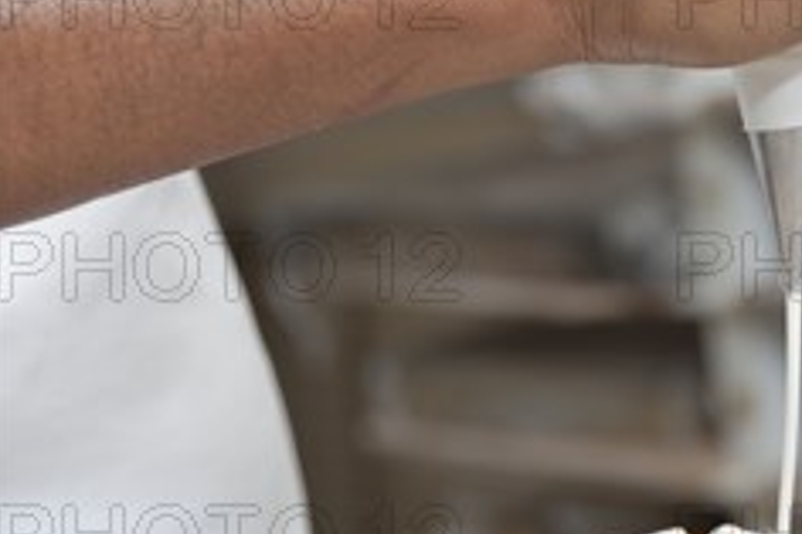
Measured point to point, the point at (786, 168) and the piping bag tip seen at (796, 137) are 0.7 cm apart.
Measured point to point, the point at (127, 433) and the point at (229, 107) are 25.1 cm apart.
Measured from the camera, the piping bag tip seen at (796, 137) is 92.3 cm away.
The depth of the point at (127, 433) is 113.1 cm.
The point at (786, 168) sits 92.2 cm from the camera.
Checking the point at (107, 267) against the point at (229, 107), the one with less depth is the point at (229, 107).
